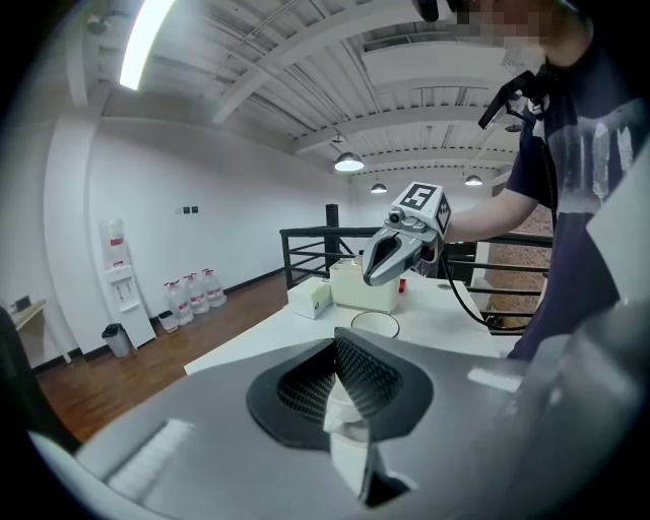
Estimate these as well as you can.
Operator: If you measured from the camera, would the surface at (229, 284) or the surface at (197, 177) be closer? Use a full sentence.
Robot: In this photo, of the surface at (229, 284) and the surface at (197, 177), the one closer to the camera is the surface at (197, 177).
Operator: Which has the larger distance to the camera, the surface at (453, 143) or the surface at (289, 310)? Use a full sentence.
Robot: Depth comparison of the surface at (453, 143) and the surface at (289, 310): the farther is the surface at (453, 143).
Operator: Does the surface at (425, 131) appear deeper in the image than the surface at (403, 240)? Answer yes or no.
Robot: Yes.
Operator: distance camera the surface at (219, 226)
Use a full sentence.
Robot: By my estimate, the surface at (219, 226) is 2.12m from the camera.
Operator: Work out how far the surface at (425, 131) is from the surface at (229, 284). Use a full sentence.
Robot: The estimated distance from the surface at (229, 284) to the surface at (425, 131) is 5.10m.
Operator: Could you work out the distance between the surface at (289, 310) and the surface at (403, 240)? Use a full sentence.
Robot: The distance of the surface at (289, 310) from the surface at (403, 240) is about 0.40m.
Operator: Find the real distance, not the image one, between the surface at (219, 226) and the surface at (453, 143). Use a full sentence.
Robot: The distance of the surface at (219, 226) from the surface at (453, 143) is about 5.58m.
